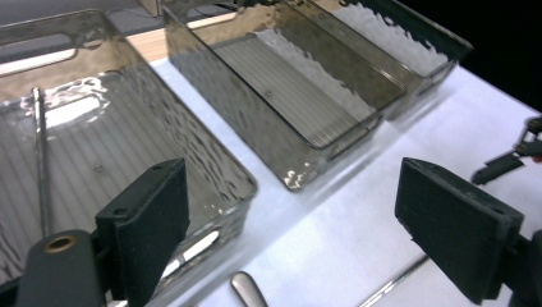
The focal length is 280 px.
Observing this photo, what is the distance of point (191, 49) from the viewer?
30.6 cm

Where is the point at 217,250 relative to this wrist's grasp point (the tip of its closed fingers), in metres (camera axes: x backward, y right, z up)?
(-0.120, -0.054, -0.073)

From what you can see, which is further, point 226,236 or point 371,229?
point 371,229

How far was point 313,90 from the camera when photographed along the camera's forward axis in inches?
15.20

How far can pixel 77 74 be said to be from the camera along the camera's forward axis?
31.1 cm

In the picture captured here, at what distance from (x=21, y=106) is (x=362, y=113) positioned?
1.246 feet

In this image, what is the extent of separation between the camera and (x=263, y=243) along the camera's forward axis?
247 mm

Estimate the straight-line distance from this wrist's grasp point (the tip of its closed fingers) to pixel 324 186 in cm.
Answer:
19.1

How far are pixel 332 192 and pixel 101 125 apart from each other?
0.251 metres

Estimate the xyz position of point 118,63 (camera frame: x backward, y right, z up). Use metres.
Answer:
(-0.321, -0.178, 0.106)

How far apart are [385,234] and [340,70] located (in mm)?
202

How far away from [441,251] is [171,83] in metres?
0.339

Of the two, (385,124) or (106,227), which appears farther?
(385,124)

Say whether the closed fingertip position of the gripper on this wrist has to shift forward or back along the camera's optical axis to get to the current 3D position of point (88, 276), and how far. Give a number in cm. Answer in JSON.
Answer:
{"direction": "back", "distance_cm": 6.3}

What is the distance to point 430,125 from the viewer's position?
390mm

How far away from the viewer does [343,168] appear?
316 millimetres

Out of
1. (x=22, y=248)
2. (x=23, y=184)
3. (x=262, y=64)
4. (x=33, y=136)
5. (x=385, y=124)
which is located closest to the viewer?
(x=22, y=248)

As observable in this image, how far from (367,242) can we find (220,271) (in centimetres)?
14.0

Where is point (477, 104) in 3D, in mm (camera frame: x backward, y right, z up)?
(-448, 336, 81)

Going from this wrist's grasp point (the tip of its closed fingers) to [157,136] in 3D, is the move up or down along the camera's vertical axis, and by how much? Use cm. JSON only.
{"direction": "up", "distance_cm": 2.6}

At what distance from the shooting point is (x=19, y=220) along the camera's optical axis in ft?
0.719

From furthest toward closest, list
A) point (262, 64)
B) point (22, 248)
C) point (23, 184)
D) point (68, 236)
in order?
point (262, 64), point (23, 184), point (22, 248), point (68, 236)

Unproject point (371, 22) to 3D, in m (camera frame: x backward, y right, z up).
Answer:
(-0.489, 0.178, 0.233)

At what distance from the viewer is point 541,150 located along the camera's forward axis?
22.7 centimetres

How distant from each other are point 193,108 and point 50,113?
14.4 cm

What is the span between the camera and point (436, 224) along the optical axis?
0.257ft

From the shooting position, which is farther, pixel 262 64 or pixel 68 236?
pixel 262 64
